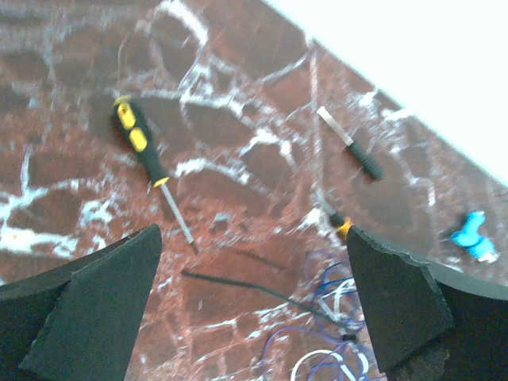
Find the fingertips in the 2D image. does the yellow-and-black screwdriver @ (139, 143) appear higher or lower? higher
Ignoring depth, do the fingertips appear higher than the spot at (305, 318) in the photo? yes
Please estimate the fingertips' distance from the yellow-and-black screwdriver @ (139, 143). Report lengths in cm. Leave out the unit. 17.1
